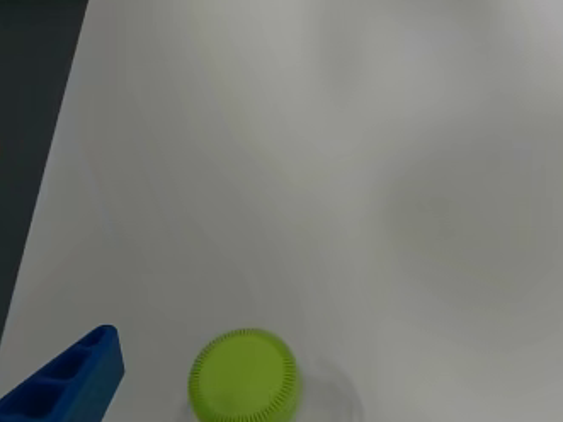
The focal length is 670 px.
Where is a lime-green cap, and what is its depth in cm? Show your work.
Location: (242, 387)
Edges: (189, 387), (300, 387)
Apparent size = 300 − 189 = 111 px
Actual size ≈ 3.1 cm
Distance from the camera = focal length × actual size ÷ apparent size = 670 × 3.1 ÷ 111 = 18.7 cm
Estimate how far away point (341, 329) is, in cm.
41.3
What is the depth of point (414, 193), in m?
0.480
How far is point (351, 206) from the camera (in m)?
0.474
